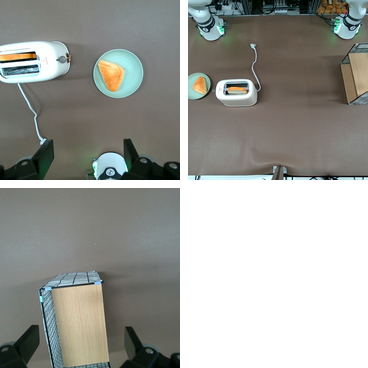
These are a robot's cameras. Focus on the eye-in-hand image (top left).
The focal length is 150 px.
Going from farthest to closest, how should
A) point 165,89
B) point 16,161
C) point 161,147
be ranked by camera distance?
point 16,161, point 161,147, point 165,89

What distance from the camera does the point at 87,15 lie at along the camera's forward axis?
0.553 m

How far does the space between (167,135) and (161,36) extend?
0.436m

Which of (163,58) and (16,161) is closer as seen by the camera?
(163,58)

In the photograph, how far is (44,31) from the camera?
0.593m

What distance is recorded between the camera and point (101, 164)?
68.0 cm

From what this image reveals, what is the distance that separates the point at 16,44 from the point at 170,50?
54.7 cm

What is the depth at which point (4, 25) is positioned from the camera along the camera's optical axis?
610 mm

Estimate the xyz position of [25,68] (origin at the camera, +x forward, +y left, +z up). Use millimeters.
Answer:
(549, 240, 79)

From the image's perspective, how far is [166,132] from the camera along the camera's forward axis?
638mm

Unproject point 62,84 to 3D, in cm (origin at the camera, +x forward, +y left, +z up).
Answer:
(64.5, 12.1, 2.2)

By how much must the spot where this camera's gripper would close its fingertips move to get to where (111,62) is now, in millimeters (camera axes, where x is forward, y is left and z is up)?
(419, -85, 164)

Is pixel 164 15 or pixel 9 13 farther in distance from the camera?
pixel 9 13

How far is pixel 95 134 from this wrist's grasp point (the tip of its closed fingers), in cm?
55.8

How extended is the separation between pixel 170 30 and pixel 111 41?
22.5cm

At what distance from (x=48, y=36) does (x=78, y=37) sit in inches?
4.87

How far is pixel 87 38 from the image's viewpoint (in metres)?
0.576

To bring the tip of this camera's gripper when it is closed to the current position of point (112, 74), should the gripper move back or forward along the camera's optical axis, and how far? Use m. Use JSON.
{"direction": "forward", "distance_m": 0.400}

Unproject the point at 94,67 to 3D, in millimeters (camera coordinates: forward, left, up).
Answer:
(586, -18, 90)

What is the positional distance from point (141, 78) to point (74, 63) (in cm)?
28.3

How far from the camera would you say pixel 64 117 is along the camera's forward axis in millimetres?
688

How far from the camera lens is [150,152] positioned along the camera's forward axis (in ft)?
2.219

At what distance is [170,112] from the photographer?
23.98 inches

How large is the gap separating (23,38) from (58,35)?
151mm

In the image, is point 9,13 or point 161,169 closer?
point 161,169

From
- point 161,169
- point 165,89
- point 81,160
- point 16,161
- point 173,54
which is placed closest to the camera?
point 161,169

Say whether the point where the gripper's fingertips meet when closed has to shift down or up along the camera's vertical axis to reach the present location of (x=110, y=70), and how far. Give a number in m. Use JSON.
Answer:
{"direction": "up", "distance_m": 0.131}
